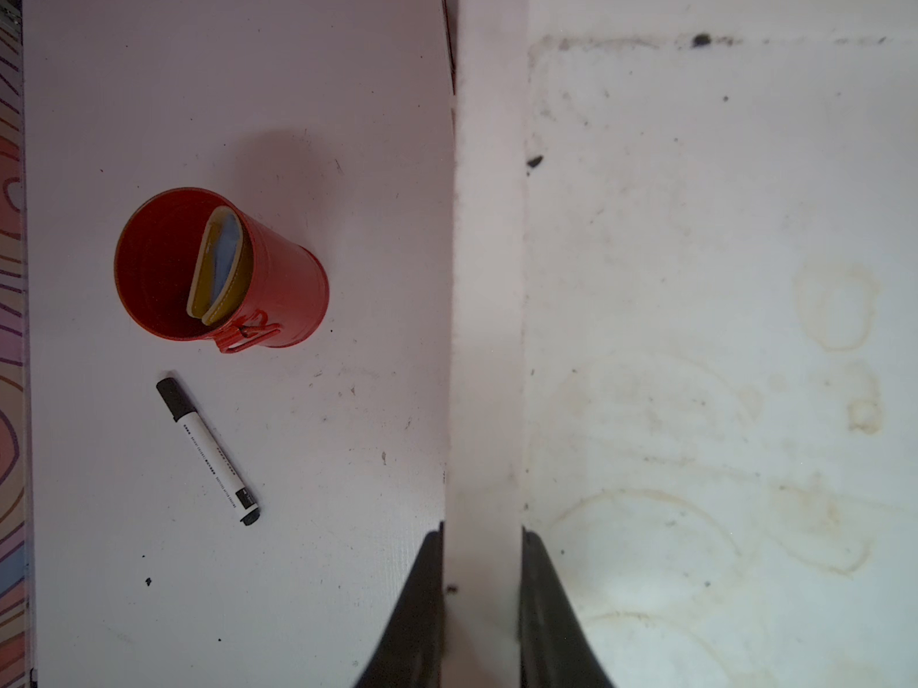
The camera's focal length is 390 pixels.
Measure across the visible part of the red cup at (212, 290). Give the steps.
True span ≈ 8.8 cm
Endpoints: (181, 340), (256, 221)
Span in pixels = √((256 − 181)² + (340 − 221)²) = 141 px
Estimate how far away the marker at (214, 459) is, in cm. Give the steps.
True span ≈ 14.8 cm
Endpoints: (162, 379), (254, 521)
Span in pixels = √((254 − 162)² + (521 − 379)²) = 169 px
Depth = focal length × true span ÷ span in pixels = 390 × 14.8 ÷ 169 = 34.2 cm
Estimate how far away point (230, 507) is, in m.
0.35
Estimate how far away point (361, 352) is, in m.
0.35
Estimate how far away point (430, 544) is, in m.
0.09
